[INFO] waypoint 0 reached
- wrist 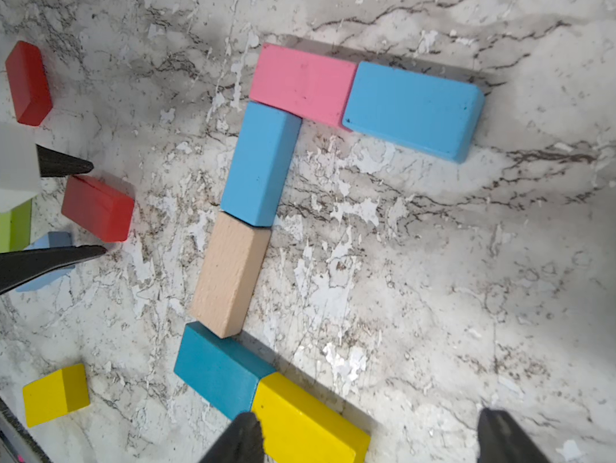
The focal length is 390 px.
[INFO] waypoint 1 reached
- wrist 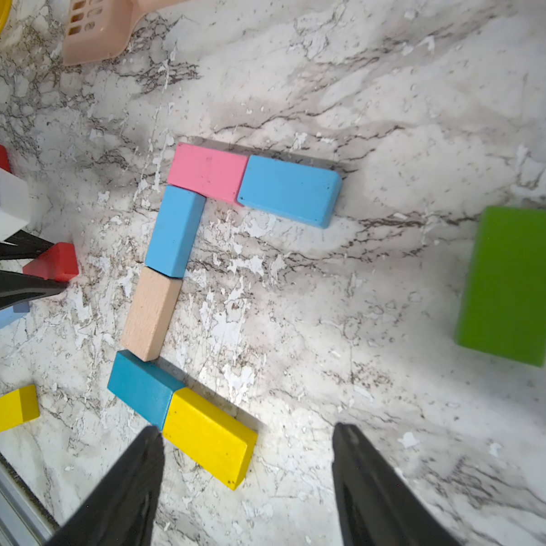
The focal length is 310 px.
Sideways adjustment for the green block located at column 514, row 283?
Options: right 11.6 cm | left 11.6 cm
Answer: right 11.6 cm
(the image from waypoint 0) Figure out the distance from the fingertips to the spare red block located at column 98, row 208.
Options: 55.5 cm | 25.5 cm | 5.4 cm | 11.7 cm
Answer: 25.5 cm
